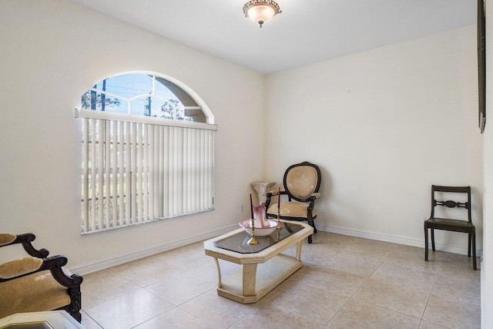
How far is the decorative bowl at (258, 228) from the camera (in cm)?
262.9
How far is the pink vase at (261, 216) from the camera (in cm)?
271.7
